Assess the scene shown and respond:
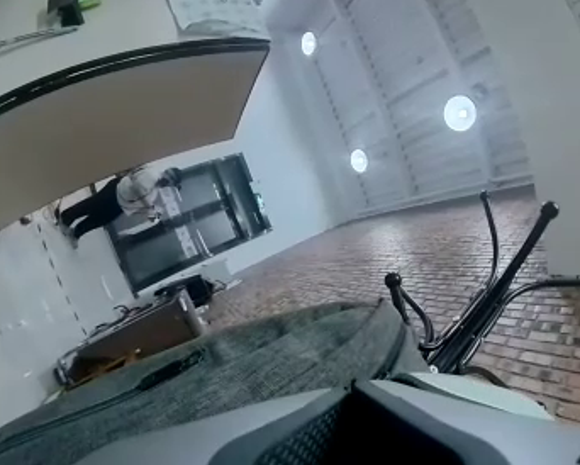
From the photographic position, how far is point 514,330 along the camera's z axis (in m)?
0.69

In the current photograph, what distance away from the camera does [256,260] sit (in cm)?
518.9

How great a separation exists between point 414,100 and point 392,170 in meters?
1.42

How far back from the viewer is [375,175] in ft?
17.23

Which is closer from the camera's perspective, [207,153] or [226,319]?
[226,319]

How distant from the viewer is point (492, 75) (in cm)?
276.0

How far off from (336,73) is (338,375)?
6.26m

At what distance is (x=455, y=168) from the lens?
3780 millimetres

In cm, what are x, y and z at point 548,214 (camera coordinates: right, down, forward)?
(28.4, -2.9, 19.7)

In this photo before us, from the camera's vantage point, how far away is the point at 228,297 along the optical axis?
3.40 m

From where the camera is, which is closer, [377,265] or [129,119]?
[129,119]

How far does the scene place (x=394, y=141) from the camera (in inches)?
181.52

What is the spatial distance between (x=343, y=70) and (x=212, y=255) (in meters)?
4.65

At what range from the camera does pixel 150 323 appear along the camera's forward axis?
1.51 meters

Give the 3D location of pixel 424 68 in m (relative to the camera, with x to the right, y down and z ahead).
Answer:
(2.145, -2.886, 3.632)

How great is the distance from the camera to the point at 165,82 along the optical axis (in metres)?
1.04

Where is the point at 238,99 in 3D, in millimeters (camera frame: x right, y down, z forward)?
(-303, -735, 1380)

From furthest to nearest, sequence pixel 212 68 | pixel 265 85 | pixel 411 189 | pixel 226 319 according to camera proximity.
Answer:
pixel 265 85 > pixel 411 189 > pixel 226 319 > pixel 212 68

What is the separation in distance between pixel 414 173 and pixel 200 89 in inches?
172.69

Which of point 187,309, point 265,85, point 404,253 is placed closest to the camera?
point 187,309

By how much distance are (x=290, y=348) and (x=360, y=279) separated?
2.00m

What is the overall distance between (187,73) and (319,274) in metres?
2.14

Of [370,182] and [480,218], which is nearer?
[480,218]
